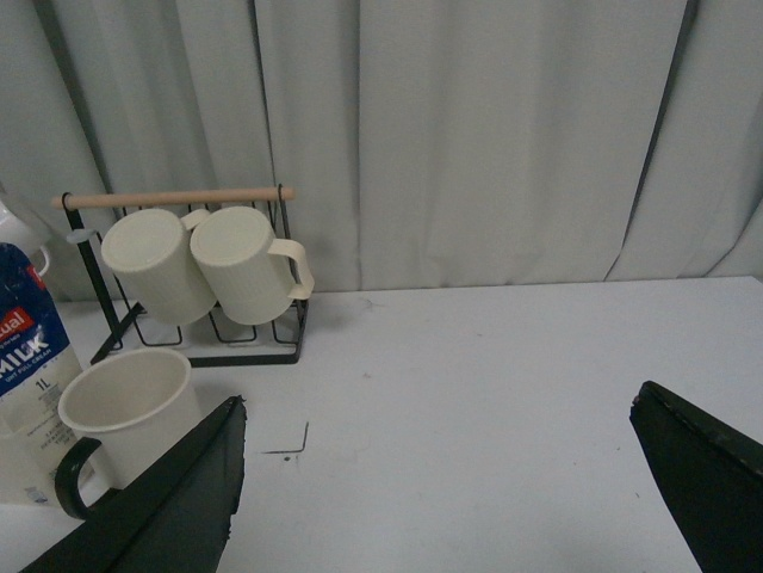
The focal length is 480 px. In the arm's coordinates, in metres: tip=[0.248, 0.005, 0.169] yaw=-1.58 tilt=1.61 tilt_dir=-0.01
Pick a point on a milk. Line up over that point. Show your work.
Milk: pixel (30, 371)
Spot straight below the gripper: below the picture
Gap right in the picture ≈ -0.258 m
Gap up in the picture ≈ 0.186 m
Picture right, in the arm's axes = (cos(yaw), sin(yaw)) = (cos(-1.58), sin(-1.58)) = (-0.009, -1.000)
Picture up, in the arm's axes = (-sin(yaw), cos(yaw)) = (1.000, -0.009)
Move = gap right × picture right + gap up × picture up = -0.258 × (-0.009, -1.000) + 0.186 × (1.000, -0.009) = (0.188, 0.256) m
New position = tip + move = (0.248, 0.005) + (0.188, 0.256) = (0.436, 0.261) m
Distance to move = √(0.188² + 0.256²) = 0.318 m
Lined up before moving (within 0.02 m)? 0.318 ≥ 0.02, so no
